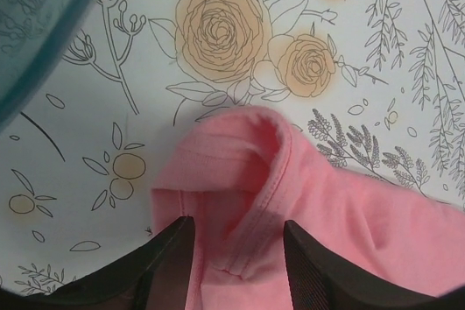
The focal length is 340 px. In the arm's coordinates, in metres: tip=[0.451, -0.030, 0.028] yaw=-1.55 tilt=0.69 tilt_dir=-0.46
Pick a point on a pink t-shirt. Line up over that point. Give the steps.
Pink t-shirt: pixel (244, 174)
Going straight down, the gripper lands at: (236, 225)
Gap right in the picture ≈ 0.003 m
Gap up in the picture ≈ 0.023 m
Picture right, in the arm's axes = (cos(yaw), sin(yaw)) = (cos(-1.55), sin(-1.55)) = (0.021, -1.000)
Picture up, in the arm's axes = (-sin(yaw), cos(yaw)) = (1.000, 0.021)
Move = gap right * picture right + gap up * picture up = 0.003 * (0.021, -1.000) + 0.023 * (1.000, 0.021) = (0.023, -0.003) m
New position = tip + move = (0.451, -0.030) + (0.023, -0.003) = (0.474, -0.033) m
Distance to move = sqrt(0.023^2 + (-0.003)^2) = 0.023 m
Lined up before the move (within 0.02 m)? 0.023 >= 0.02, so no
